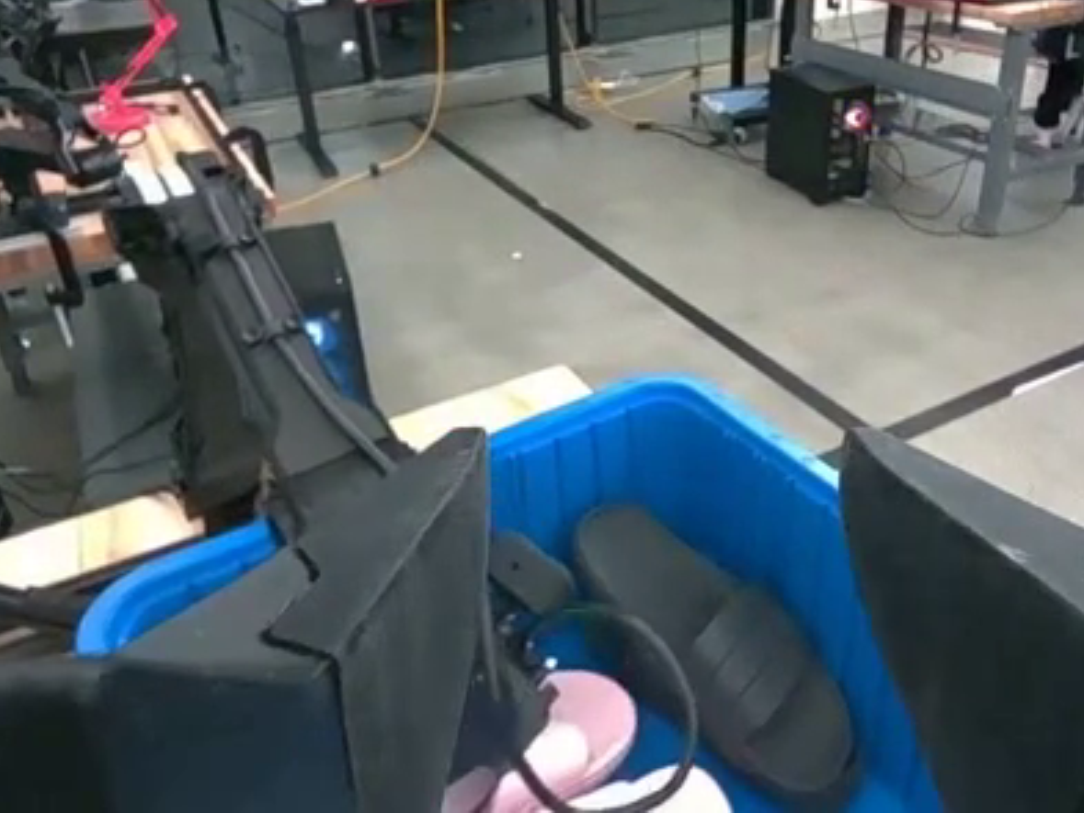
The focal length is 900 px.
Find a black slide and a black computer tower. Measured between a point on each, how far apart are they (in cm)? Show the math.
Black slide: at (776, 720), depth ≈ 57.7 cm
Black computer tower: at (823, 100), depth ≈ 362.5 cm
Gap in the image plane ≈ 135.9 cm
Depth gap = 362.5 − 57.7 = 304.8 cm
Total distance = √(gap in the image plane² + depth gap²) = √(135.9² + 304.8²) = 333.7 cm
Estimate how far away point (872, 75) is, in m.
3.646
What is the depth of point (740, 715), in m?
0.575
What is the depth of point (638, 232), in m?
3.651
